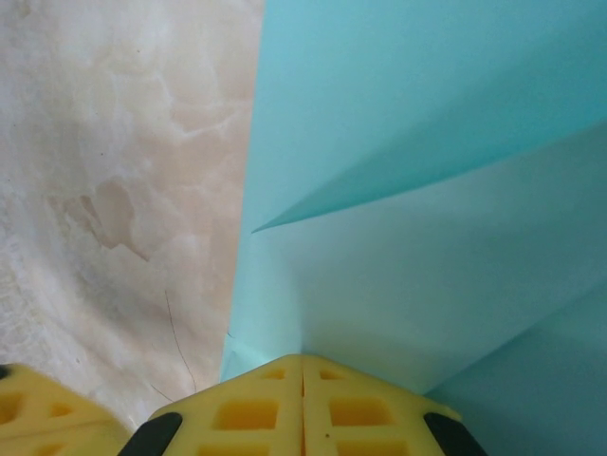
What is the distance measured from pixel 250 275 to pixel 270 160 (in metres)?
0.031

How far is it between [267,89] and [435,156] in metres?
0.037

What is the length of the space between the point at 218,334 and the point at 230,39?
0.080 meters

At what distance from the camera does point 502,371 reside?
0.208 feet

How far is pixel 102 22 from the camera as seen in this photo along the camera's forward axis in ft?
0.336

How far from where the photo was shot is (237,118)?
83 mm

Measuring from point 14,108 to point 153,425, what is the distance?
16.4 cm

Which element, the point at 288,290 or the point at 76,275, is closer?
the point at 288,290

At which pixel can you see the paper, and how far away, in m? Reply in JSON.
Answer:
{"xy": [428, 189], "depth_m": 0.062}

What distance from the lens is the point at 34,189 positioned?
17.2 cm

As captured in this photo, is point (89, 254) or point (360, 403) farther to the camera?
point (89, 254)

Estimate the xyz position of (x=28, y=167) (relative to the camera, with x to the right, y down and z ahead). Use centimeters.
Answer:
(-12.5, -2.9, 16.8)

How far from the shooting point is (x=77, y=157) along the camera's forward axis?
13.6 cm

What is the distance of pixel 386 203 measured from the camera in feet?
0.222

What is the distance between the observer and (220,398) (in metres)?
0.069

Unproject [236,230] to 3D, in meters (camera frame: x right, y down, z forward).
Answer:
(-0.017, 0.000, 0.094)

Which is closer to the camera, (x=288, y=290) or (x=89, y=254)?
(x=288, y=290)

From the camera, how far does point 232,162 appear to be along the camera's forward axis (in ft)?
0.289
